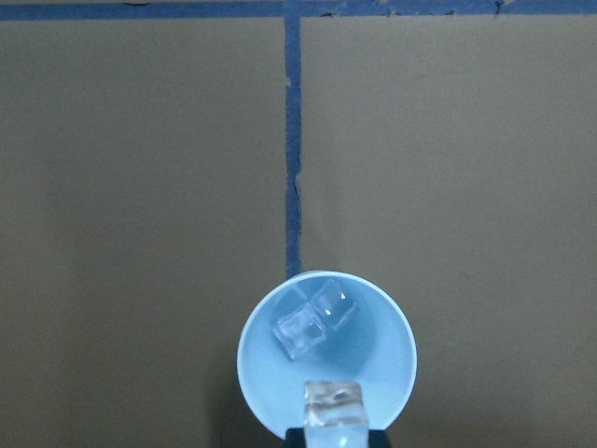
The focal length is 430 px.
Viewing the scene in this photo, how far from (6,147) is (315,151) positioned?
189 millimetres

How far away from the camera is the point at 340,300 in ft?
0.854

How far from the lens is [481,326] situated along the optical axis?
267 mm

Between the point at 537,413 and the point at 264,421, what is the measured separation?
0.614 feet

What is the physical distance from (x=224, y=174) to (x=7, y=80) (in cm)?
14.4

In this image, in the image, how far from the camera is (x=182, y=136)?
0.865 ft

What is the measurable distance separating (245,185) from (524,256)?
17.8 centimetres

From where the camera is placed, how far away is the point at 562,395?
0.269 m

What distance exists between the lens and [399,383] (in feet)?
0.634

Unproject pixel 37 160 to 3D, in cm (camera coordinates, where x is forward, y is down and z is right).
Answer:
(26.3, -3.8, -16.0)

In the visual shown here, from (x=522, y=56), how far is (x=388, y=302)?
0.185 m

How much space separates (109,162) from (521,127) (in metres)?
0.254

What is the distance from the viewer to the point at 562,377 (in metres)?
0.268

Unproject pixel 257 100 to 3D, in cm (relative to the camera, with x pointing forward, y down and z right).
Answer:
(26.3, -7.5, -2.5)

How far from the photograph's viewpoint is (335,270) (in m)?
0.266

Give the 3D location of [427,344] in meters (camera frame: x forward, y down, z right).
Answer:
(0.268, 0.076, 0.079)

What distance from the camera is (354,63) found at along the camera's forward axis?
263 millimetres

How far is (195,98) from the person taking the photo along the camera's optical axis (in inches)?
10.35
